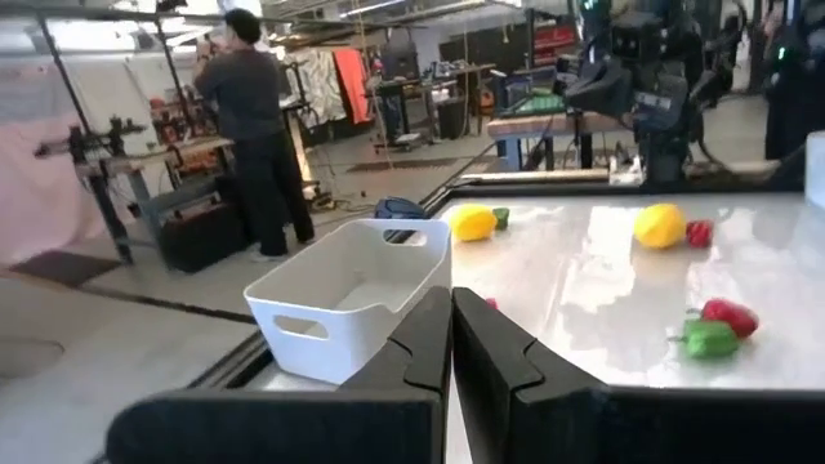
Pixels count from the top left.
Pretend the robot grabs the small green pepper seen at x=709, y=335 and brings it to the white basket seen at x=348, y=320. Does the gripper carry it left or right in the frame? left
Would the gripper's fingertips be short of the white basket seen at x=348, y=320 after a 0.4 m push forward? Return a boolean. false
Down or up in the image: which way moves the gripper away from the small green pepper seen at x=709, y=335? up
